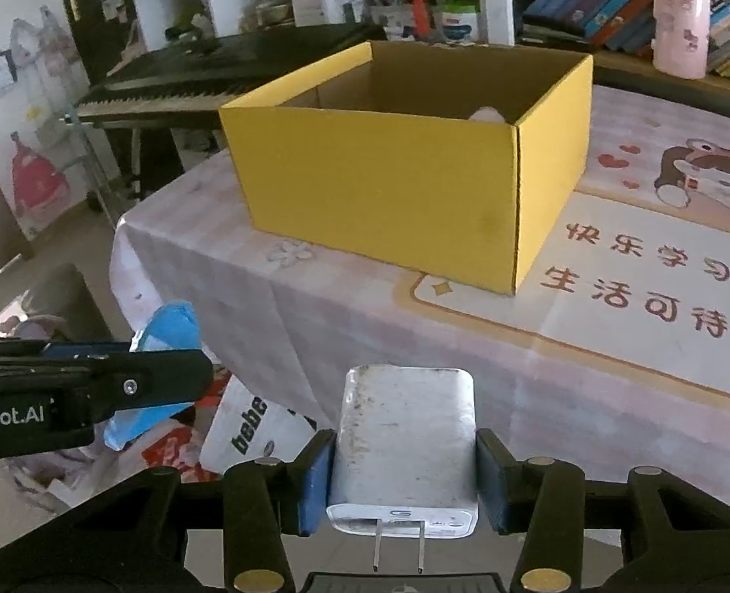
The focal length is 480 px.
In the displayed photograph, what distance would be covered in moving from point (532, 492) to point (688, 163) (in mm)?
498

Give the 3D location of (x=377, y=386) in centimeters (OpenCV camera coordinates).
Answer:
(0.3, 2.6, 14.0)

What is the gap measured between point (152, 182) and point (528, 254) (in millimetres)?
1485

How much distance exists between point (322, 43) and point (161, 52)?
0.726 m

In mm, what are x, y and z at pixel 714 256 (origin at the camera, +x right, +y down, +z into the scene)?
(272, -35, 311)

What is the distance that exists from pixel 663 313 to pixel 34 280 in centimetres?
254.9

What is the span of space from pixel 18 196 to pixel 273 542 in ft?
9.166

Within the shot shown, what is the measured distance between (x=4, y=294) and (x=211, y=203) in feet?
7.463

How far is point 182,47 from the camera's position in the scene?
1196 millimetres

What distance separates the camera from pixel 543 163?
0.292 m

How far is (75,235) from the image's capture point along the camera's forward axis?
2.242 meters

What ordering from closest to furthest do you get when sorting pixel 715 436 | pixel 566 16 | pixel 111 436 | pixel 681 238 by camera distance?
pixel 111 436 < pixel 715 436 < pixel 681 238 < pixel 566 16

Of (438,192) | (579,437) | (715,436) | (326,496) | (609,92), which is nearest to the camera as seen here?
(326,496)

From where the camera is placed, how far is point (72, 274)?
52.85 inches

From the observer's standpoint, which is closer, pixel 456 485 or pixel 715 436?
pixel 456 485

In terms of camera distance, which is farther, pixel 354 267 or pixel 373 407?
pixel 354 267

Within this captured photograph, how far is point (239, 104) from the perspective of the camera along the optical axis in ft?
1.190

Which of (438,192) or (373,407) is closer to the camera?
(373,407)

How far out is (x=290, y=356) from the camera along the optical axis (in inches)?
16.83

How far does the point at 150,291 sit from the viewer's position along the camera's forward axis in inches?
22.49

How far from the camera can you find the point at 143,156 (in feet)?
4.624

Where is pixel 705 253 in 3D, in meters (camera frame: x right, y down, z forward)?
(0.265, -0.037, 0.315)

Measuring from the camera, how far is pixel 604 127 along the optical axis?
514mm
